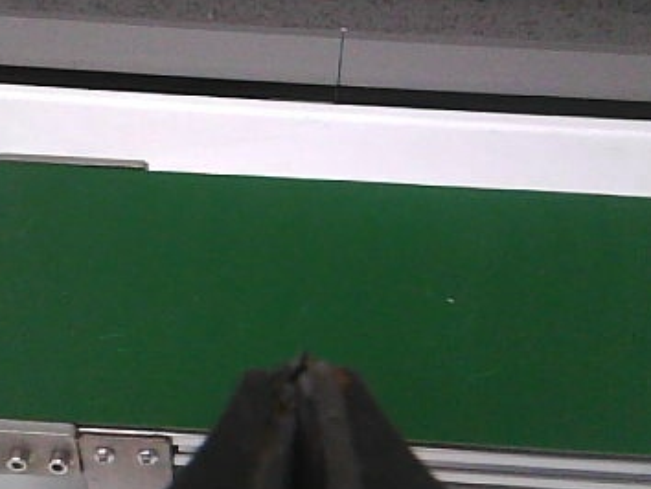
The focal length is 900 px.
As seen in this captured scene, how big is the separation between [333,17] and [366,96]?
6.8 cm

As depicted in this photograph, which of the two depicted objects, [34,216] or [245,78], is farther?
[245,78]

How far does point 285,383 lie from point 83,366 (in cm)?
25.4

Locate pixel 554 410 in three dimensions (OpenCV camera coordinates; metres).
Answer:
(0.086, 0.062, 0.345)

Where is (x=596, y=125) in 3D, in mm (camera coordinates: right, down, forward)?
(179, -78, 602)

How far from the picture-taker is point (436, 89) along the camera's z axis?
60.6 cm

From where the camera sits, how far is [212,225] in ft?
1.35

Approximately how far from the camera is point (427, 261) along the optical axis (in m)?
0.40

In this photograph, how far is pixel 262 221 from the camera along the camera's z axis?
415 mm

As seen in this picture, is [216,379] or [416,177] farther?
[416,177]

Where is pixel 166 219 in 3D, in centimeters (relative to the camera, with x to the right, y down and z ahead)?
(-7.3, -1.1, 41.2)

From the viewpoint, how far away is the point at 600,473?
33.5 cm

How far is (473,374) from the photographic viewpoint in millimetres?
356

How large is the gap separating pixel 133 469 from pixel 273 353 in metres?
0.07

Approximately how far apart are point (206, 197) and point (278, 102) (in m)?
0.20

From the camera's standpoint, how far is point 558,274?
0.40 m

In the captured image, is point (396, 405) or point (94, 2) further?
point (94, 2)

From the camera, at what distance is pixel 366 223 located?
418 millimetres

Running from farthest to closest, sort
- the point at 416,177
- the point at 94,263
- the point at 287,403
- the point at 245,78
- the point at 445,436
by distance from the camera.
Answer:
the point at 245,78 > the point at 416,177 > the point at 94,263 > the point at 445,436 > the point at 287,403

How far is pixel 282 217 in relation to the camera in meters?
0.42

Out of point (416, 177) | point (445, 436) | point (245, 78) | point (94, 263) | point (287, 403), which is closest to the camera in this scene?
point (287, 403)

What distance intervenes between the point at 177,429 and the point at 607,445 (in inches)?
6.17
